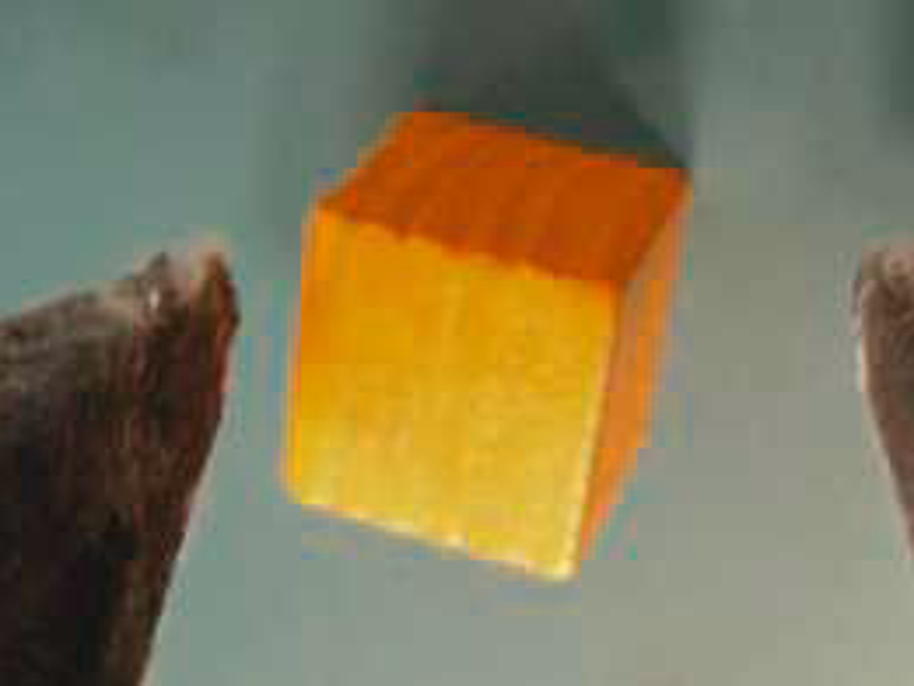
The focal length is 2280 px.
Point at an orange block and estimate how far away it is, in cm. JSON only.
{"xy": [492, 264], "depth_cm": 16.8}
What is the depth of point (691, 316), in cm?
19.7
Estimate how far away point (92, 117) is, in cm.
19.1
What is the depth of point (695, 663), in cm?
21.3
